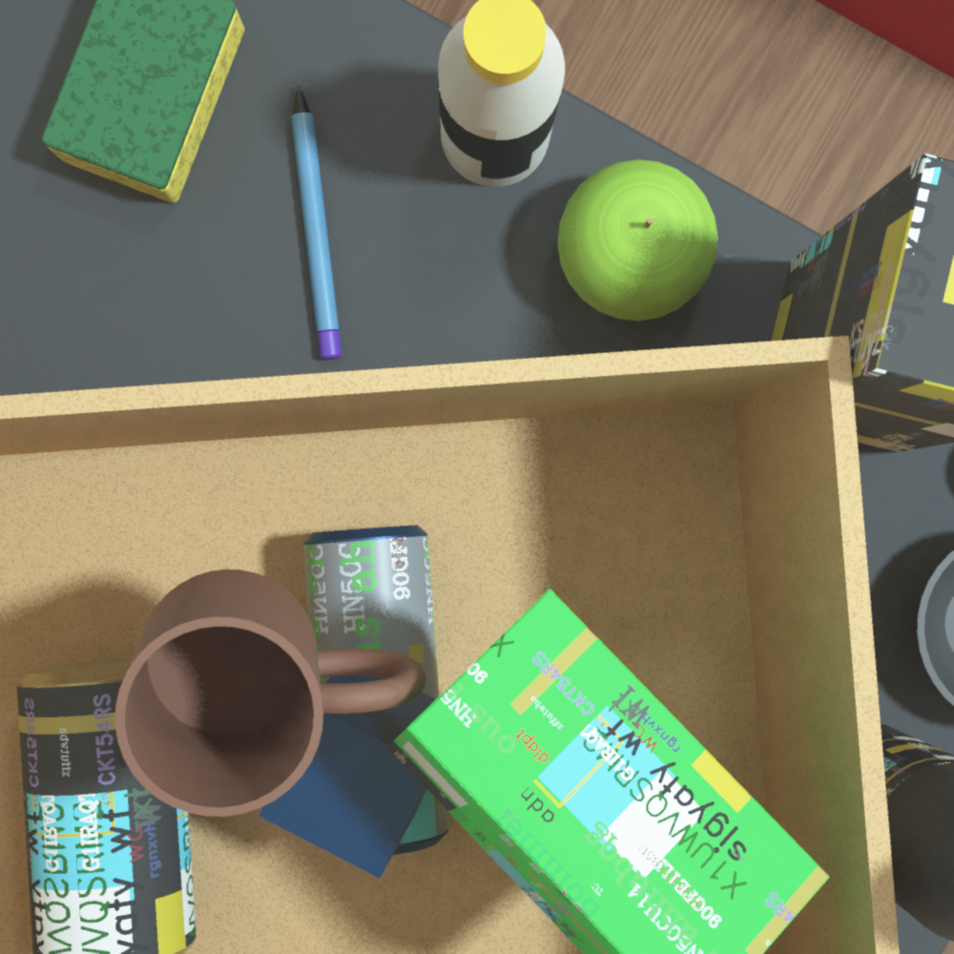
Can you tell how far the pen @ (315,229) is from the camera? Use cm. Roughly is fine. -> Close to 65 centimetres.
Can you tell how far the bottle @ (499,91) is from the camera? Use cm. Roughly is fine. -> Close to 55 centimetres.
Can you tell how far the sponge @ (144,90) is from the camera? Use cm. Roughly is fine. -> Close to 63 centimetres.
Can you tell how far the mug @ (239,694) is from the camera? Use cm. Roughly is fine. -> Close to 54 centimetres.
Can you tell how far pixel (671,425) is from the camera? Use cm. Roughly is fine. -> Close to 65 centimetres.
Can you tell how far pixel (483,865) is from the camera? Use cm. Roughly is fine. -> Close to 65 centimetres.
